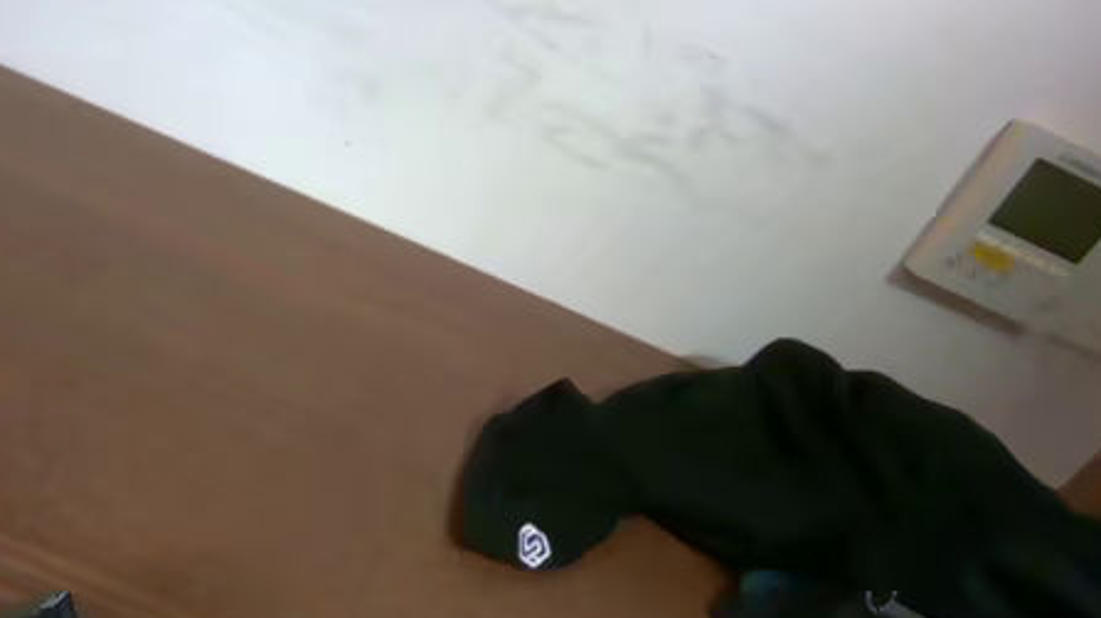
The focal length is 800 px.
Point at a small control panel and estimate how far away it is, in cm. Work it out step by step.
Pixel: (1045, 222)
Endpoints: (1017, 320), (1095, 155)
Span in pixels = sqrt((1095 - 1017)^2 + (320 - 155)^2) = 183 px
Real span ≈ 13.2 cm
Depth = focal length * real span / span in pixels = 800 * 13.2 / 183 = 57.7 cm
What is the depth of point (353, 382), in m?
0.433
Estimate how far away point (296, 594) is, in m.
0.303
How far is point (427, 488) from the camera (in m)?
0.386
